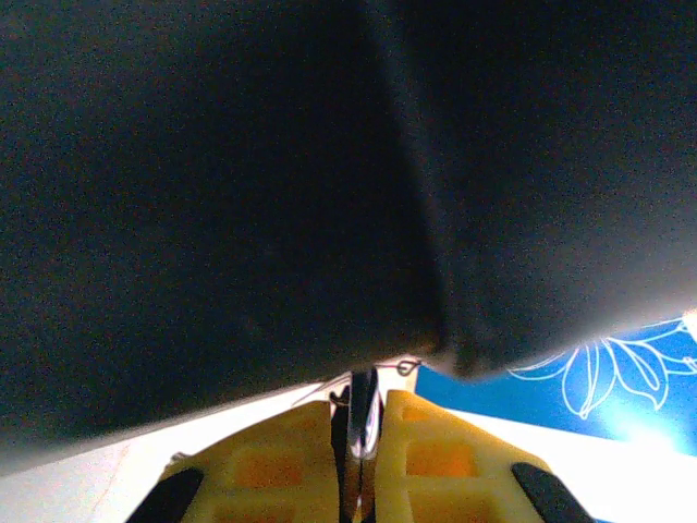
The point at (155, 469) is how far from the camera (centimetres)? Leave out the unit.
20.4
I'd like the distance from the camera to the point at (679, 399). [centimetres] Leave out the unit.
59.6
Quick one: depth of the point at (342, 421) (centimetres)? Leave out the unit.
7.8
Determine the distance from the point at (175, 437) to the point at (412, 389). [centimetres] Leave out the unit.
48.2
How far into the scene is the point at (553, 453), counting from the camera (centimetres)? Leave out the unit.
63.5
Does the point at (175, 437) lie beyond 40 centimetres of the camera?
no
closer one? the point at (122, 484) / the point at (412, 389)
point at (122, 484)
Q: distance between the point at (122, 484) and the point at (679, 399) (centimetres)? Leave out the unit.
70.4
